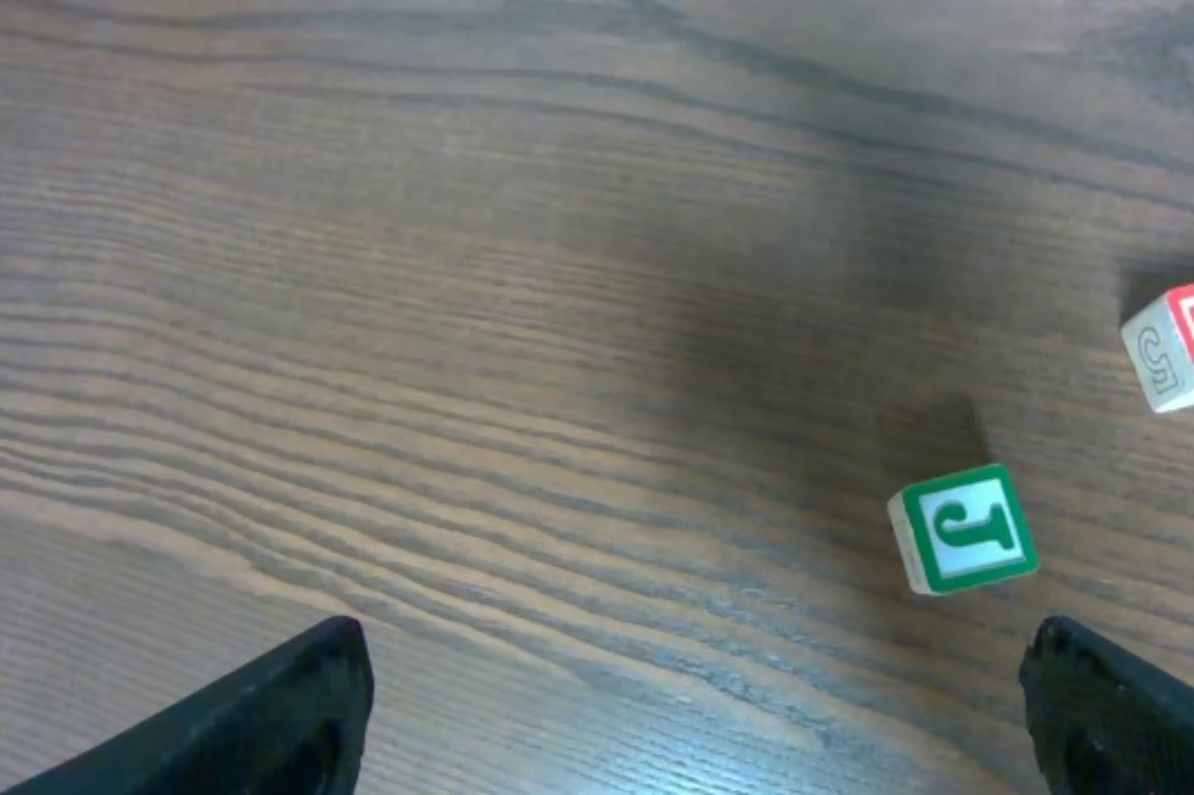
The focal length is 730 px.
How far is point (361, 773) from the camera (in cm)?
23.1
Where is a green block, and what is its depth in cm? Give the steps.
Position in the image: (957, 513)
Edges: (947, 475), (976, 586)
Apparent span = √((976 - 947)² + (586 - 475)²) = 115 px
Real span ≈ 3.0 cm
Depth = focal length · real span / apparent span = 730 · 3.0 / 115 = 19.0 cm
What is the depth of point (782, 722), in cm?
21.9
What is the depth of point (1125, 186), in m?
0.24
